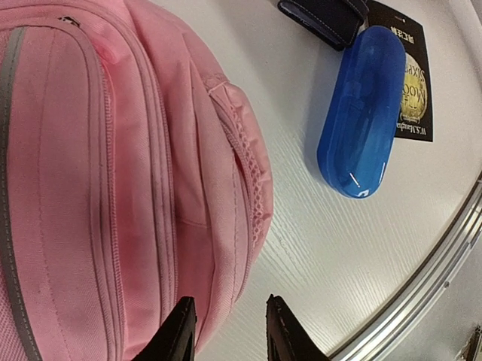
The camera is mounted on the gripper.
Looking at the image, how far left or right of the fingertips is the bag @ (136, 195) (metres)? 0.057 metres left.
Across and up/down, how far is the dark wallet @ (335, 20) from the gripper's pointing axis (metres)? 0.088 metres right, 0.131 metres up.
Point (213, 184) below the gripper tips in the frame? No.
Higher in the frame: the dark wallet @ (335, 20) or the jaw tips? The dark wallet @ (335, 20).
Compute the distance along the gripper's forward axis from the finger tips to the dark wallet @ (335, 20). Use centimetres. Approximately 16.4 centimetres.
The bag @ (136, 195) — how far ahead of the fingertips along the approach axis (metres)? Approximately 0.060 metres.
